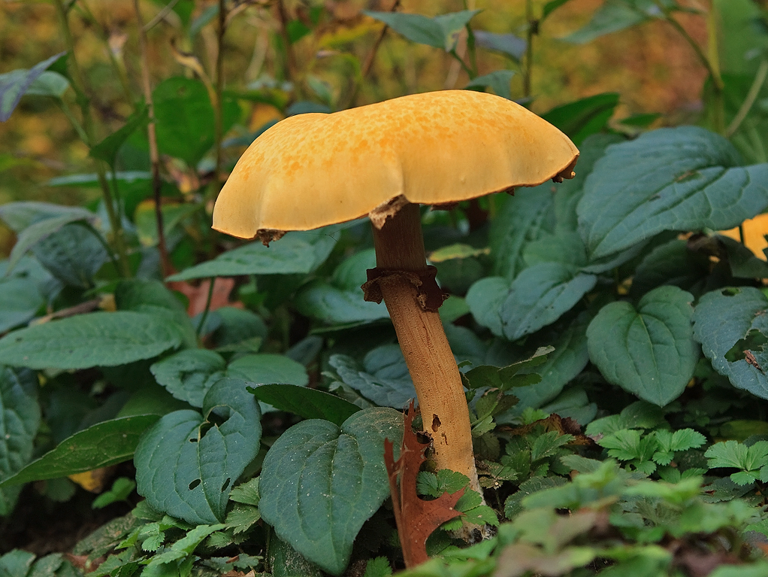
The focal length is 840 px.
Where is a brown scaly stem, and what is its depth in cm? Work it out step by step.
Position in the image: (425, 344)
Opposite edges: (388, 217), (481, 494)
Apparent size = √((481 - 388)² + (494 - 217)²) = 292 px
Actual size ≈ 11.7 cm
Distance = focal length × actual size / apparent size = 840 × 11.7 / 292 = 33.7 cm
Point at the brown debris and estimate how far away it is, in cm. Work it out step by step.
Position in the image: (407, 496)
Opposite edges: (412, 399), (424, 561)
Apparent size = √((424 - 412)² + (561 - 399)²) = 162 px
Actual size ≈ 6.2 cm
Distance = focal length × actual size / apparent size = 840 × 6.2 / 162 = 32.1 cm
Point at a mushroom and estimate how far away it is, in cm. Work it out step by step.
Position in the image: (391, 198)
Opposite edges: (367, 105), (480, 490)
Apparent size = √((480 - 367)² + (490 - 105)²) = 401 px
Actual size ≈ 14.1 cm
Distance = focal length × actual size / apparent size = 840 × 14.1 / 401 = 29.5 cm
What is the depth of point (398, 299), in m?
0.335
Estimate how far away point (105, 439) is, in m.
0.395
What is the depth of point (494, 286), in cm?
44.6
